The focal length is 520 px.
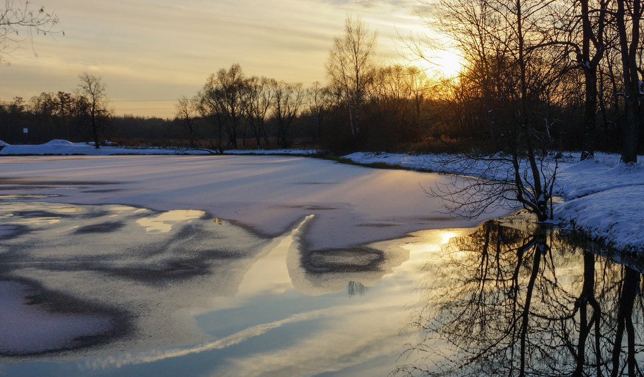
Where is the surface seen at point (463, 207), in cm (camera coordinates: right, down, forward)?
(375, 50, 1386)

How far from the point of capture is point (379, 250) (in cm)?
893

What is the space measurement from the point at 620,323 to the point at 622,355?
0.92 m

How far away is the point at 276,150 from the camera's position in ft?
214

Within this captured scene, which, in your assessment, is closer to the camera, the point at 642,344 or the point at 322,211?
the point at 642,344

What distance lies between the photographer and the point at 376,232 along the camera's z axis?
10545 millimetres

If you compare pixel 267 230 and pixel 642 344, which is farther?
pixel 267 230

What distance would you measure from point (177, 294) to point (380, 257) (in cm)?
340

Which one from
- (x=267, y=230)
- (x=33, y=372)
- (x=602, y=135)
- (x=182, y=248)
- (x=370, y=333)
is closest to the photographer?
(x=33, y=372)

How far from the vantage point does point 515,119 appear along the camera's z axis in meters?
10.3

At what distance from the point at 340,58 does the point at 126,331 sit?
41.7 metres

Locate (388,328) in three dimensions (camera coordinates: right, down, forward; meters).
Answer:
(0.68, 1.43, 5.34)

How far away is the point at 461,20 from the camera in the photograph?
11.5 metres

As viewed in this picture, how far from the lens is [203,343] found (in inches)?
194

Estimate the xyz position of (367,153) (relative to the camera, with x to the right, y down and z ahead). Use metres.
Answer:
(3.60, -2.76, 41.06)

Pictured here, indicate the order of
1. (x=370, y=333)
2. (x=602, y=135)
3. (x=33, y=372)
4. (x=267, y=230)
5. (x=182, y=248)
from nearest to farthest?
(x=33, y=372)
(x=370, y=333)
(x=182, y=248)
(x=267, y=230)
(x=602, y=135)

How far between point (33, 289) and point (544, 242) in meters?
8.36

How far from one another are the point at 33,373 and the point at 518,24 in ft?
35.0

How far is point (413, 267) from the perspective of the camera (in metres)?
7.82

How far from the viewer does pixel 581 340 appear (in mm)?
5068

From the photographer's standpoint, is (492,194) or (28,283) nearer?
(28,283)

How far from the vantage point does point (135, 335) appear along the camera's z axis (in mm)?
5086

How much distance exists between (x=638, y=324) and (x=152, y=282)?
5.75 m
